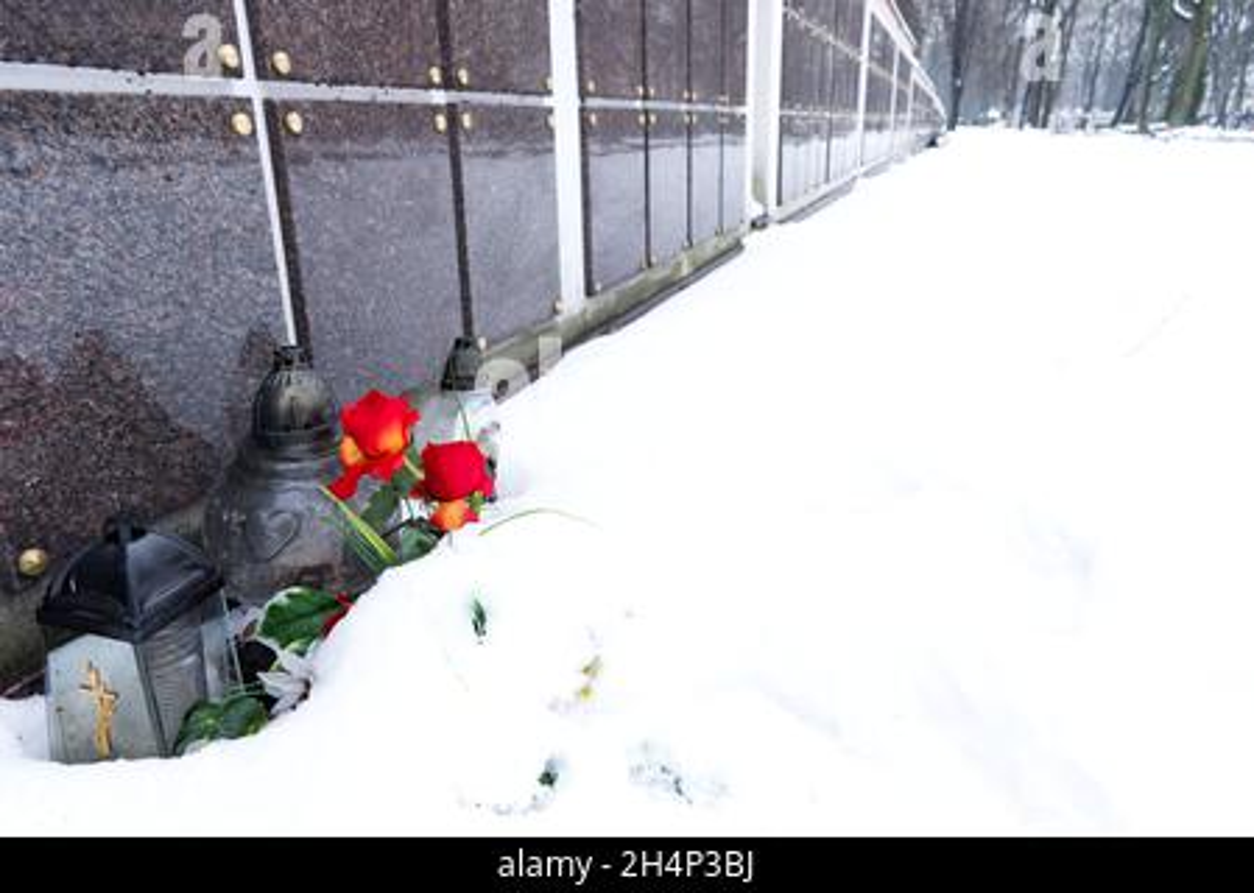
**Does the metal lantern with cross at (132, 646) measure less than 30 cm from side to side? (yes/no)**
Yes

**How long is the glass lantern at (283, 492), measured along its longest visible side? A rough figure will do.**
I'd guess 27 cm.

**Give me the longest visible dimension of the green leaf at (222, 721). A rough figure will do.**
Somewhere around 8 cm.

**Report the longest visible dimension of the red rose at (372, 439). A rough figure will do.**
Approximately 11 cm.

